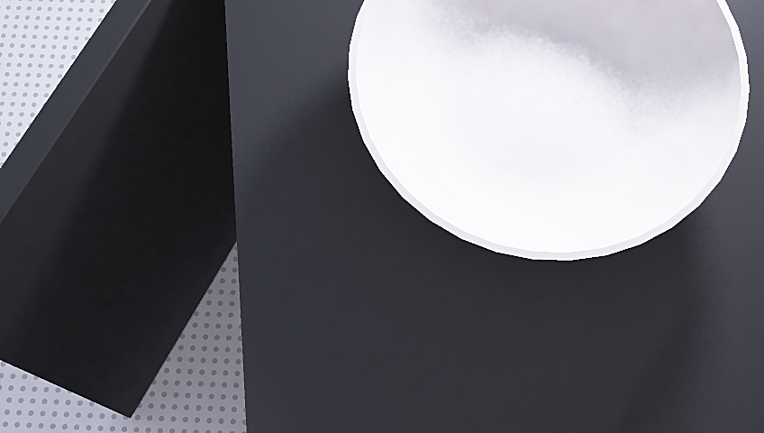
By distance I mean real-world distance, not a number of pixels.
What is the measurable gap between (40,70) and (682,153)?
1.840 ft

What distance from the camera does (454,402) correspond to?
1.248 ft

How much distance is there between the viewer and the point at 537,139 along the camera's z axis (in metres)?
0.410

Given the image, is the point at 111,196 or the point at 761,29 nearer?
the point at 761,29

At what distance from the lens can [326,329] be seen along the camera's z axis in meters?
0.390

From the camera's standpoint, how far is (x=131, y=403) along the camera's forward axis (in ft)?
2.233

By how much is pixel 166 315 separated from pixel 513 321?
0.337m

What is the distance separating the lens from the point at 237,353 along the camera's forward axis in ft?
2.335

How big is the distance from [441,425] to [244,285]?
96mm

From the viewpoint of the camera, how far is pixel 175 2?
0.459 meters

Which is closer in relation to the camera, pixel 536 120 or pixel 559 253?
pixel 559 253

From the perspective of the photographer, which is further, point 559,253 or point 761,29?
point 761,29

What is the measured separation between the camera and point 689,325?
0.389 meters

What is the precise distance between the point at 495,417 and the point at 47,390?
0.434 metres

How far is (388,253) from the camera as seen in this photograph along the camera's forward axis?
0.399 meters

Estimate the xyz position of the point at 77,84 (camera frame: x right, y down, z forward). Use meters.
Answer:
(-0.131, -0.057, 0.424)

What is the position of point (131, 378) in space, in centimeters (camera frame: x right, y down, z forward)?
(-16.7, 10.8, 65.7)

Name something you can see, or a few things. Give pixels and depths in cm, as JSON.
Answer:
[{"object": "bowl", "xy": [550, 115], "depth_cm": 41.3}]
